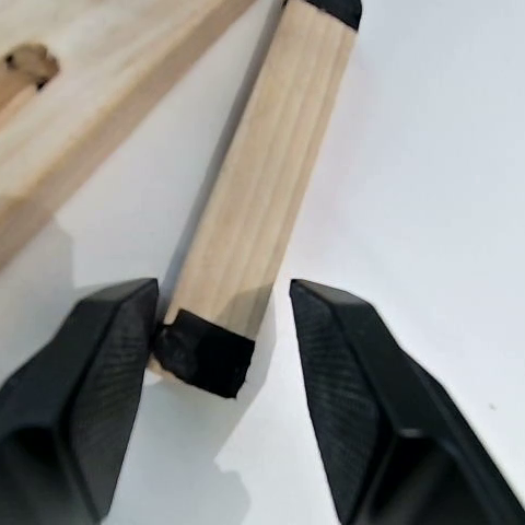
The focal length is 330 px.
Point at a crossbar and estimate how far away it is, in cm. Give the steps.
Pixel: (284, 164)
Edge pixels: (219, 176), (299, 202)
Size in pixels = √((299 - 219)² + (202 - 176)²) = 84 px
True size ≈ 2.6 cm
Depth = focal length × true size / size in pixels = 330 × 2.6 / 84 = 10.2 cm
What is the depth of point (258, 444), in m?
0.093
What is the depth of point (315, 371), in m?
0.080
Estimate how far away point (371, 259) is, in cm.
11.2
